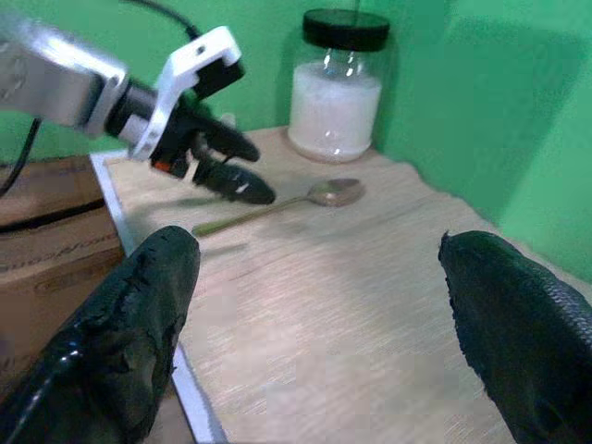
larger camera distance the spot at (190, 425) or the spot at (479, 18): the spot at (479, 18)
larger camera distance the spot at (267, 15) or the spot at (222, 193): the spot at (267, 15)
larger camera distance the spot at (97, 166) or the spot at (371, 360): the spot at (97, 166)
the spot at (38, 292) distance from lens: 53.5 cm
